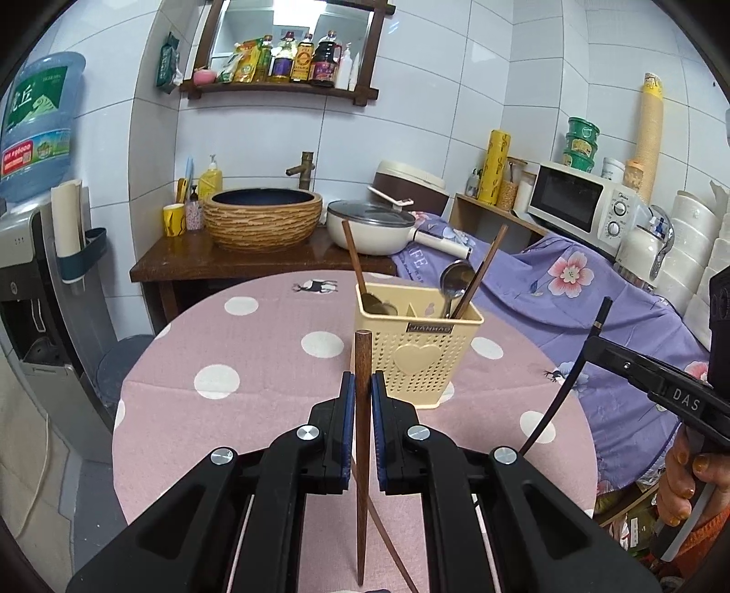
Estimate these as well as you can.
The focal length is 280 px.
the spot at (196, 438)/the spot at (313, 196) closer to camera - The spot at (196, 438).
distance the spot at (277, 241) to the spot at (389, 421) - 72.2 centimeters.
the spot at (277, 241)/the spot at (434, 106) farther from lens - The spot at (434, 106).
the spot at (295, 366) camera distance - 40.9 centimeters.
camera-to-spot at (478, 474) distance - 6.4 centimeters.
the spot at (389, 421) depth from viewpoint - 8.8 centimeters.
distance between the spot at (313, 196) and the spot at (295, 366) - 65.5 centimeters.
